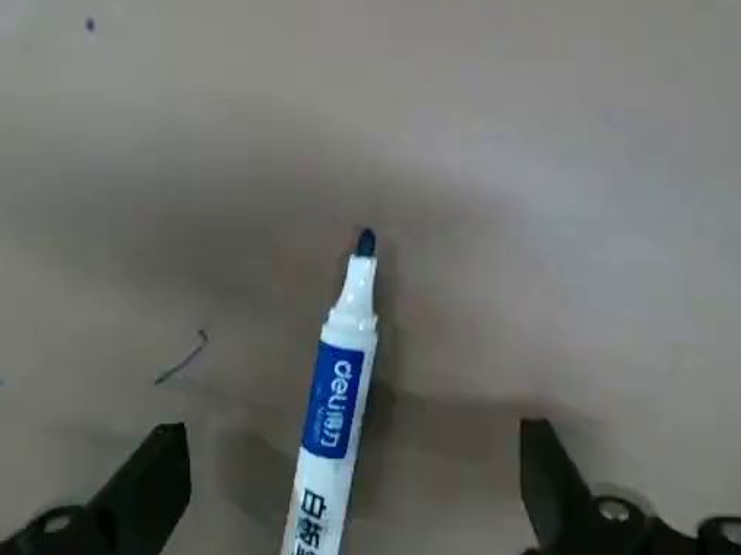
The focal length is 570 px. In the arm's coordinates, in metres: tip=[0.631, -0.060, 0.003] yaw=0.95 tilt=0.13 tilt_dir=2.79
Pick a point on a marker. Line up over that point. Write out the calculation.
Marker: pixel (336, 392)
Spot straight below the gripper: (359, 425)
Offset right in the image ≈ -0.004 m
Offset up in the image ≈ 0.014 m
Image right, in the arm's axes = (cos(yaw), sin(yaw)) = (cos(0.95), sin(0.95)) = (0.582, 0.813)
Image up, in the arm's axes = (-sin(yaw), cos(yaw)) = (-0.813, 0.582)
Move = offset right × image right + offset up × image up = -0.004 × (0.582, 0.813) + 0.014 × (-0.813, 0.582) = (-0.014, 0.005) m
New position = tip + move = (0.631, -0.060) + (-0.014, 0.005) = (0.617, -0.055) m
Length of the move = √((-0.014)² + 0.005²) = 0.015 m
Lined up before the move (within 0.02 m)? 0.015 < 0.02, so yes
